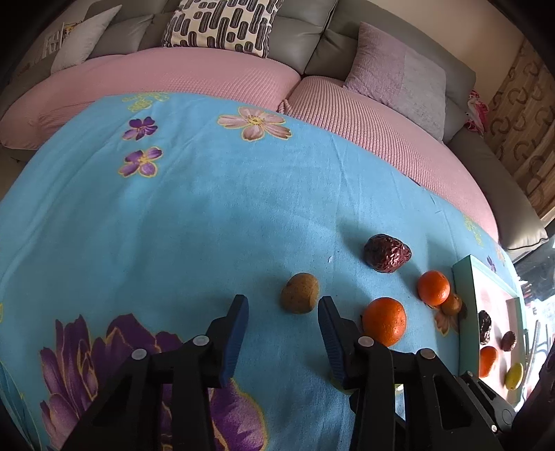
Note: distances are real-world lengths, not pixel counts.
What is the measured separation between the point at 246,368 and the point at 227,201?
0.120m

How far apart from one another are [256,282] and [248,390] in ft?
0.224

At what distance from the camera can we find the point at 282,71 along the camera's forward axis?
0.480 meters

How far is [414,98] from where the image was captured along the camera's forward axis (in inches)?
18.13

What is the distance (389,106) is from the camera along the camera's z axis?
506 mm

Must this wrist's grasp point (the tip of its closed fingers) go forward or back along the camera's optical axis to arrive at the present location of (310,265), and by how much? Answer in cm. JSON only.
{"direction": "forward", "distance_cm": 2.4}

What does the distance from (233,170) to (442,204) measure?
0.340m

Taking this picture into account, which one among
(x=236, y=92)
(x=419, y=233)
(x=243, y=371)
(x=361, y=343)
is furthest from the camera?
(x=236, y=92)

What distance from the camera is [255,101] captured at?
0.314m

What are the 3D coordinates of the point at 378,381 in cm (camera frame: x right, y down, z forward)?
(3.3, 4.6, 5.6)

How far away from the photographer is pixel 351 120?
340 millimetres

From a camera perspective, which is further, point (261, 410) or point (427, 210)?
point (427, 210)

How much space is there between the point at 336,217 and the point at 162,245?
0.144 metres

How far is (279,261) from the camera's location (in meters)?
0.148

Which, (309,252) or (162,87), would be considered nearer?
(309,252)

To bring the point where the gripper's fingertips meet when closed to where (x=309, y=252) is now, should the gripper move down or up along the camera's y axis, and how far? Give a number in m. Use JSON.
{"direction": "up", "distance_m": 0.029}

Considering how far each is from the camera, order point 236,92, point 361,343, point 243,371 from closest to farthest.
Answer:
1. point 361,343
2. point 243,371
3. point 236,92

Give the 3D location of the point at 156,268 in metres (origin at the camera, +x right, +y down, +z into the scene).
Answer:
(-0.078, 0.015, 0.118)

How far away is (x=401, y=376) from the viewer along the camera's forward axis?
0.210 feet

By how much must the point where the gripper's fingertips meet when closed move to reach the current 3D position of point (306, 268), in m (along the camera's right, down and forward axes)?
(0.018, -0.018, 0.022)

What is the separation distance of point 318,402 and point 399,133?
52.2cm

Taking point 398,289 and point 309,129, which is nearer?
point 398,289

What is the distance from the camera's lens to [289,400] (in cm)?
10.1

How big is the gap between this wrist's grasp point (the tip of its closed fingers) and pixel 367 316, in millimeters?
62

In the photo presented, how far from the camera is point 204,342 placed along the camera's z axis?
7.6cm

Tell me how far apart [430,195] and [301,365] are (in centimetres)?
32.9

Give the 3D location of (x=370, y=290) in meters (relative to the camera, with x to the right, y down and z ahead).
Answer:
(0.073, 0.037, 0.160)
